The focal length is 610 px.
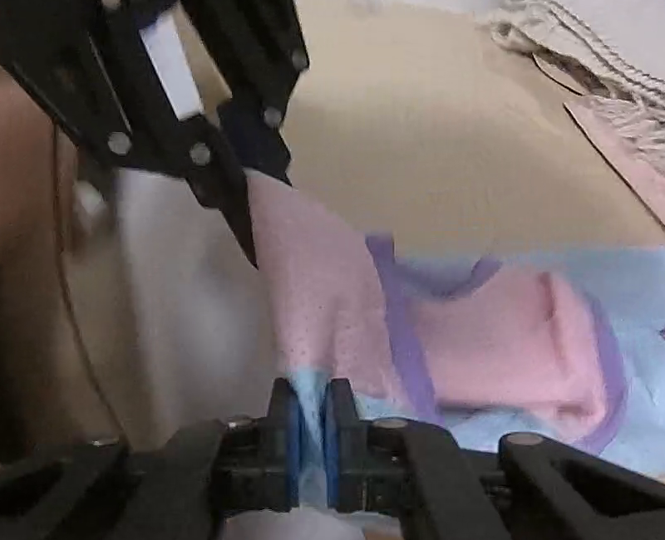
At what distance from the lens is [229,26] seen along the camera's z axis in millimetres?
203

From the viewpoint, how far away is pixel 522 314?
294 millimetres

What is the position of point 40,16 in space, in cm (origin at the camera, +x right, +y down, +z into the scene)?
(-8.6, -7.5, 15.8)

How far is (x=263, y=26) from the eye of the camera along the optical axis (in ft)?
0.674

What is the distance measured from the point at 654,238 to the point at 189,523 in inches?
17.22

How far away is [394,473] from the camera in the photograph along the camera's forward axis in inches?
3.82

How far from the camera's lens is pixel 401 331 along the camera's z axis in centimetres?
26.5

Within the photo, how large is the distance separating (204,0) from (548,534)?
0.635 ft

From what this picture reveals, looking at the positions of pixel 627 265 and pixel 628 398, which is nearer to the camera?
pixel 628 398

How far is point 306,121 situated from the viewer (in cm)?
37.9

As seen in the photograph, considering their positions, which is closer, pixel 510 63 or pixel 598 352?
pixel 598 352

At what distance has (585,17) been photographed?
59.1cm

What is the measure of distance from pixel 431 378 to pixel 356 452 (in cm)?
15.2

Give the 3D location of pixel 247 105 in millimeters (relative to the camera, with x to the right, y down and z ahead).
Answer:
(-29, -57, 210)

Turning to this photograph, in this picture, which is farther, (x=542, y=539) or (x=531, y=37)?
(x=531, y=37)

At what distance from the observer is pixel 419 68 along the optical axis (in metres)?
0.516

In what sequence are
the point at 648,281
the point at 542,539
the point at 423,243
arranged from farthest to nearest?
the point at 648,281 > the point at 423,243 > the point at 542,539

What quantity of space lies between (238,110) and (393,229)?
0.434 ft

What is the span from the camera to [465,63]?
568 mm

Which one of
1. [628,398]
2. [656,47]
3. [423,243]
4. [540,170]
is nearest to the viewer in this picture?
[628,398]

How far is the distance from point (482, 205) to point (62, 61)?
0.876ft

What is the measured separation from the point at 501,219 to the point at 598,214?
104 mm

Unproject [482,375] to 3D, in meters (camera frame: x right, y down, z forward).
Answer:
(0.064, 0.045, 0.258)
